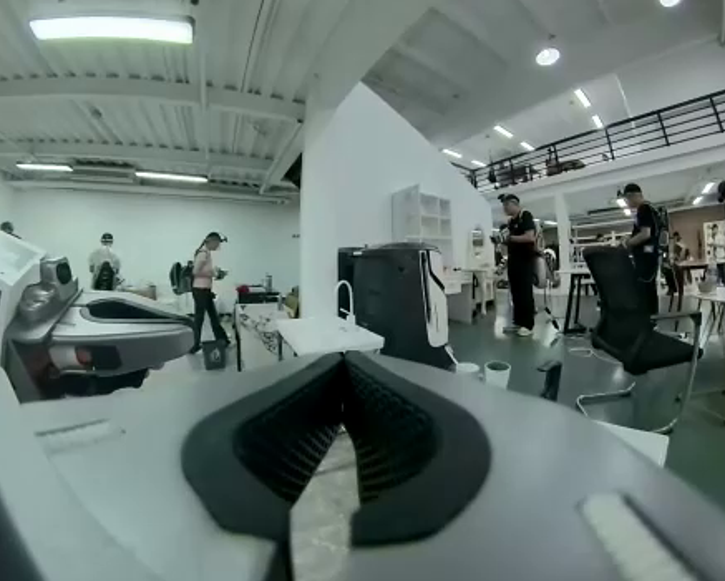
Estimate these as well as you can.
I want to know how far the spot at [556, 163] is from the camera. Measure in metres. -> Approximately 4.61 meters
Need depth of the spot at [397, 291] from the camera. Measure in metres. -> Approximately 1.77 meters
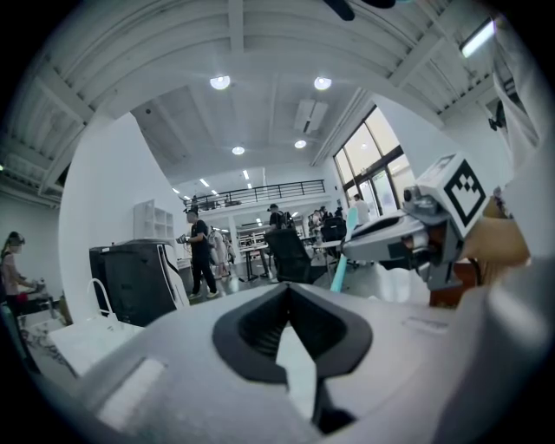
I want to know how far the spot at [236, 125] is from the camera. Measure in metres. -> Approximately 4.47 meters
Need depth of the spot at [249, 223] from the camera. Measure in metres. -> Approximately 6.66 meters
